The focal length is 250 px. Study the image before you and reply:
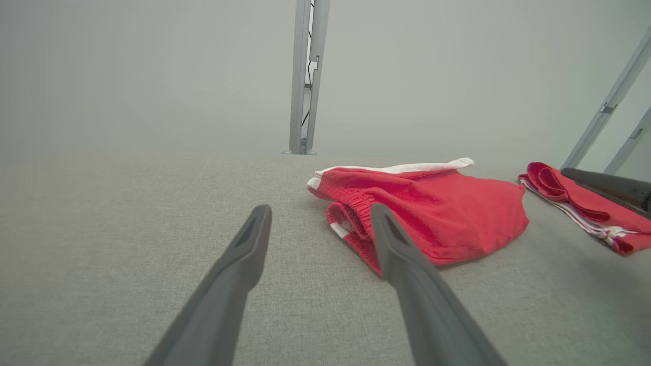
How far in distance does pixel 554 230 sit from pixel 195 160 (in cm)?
51.6

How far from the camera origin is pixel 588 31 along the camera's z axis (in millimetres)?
639

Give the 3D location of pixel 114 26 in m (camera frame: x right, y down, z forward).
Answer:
(-0.456, -0.368, 0.519)

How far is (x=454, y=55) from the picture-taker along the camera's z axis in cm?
65.4

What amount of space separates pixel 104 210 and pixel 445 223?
344 mm

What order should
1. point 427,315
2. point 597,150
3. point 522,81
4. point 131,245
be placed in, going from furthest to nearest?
point 597,150, point 522,81, point 131,245, point 427,315

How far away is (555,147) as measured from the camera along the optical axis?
84.3 centimetres

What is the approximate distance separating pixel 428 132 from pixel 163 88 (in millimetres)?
745

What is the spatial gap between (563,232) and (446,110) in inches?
20.34

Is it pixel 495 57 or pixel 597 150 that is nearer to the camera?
pixel 495 57

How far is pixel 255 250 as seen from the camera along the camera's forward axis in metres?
0.080

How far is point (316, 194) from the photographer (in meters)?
0.281

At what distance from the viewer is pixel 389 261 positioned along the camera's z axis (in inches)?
3.19

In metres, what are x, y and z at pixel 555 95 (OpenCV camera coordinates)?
(0.712, -0.308, 0.736)

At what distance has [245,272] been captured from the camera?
0.075m

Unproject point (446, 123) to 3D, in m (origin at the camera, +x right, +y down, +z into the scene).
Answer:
(0.376, -0.219, 0.761)

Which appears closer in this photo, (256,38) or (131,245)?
(131,245)

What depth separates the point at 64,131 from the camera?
0.639 m

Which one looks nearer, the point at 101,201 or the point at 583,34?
the point at 101,201

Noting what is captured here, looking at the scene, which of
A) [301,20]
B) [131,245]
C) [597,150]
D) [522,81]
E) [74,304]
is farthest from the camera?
[597,150]

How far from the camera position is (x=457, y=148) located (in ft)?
2.660

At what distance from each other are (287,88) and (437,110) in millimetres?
440

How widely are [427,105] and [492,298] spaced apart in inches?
25.02
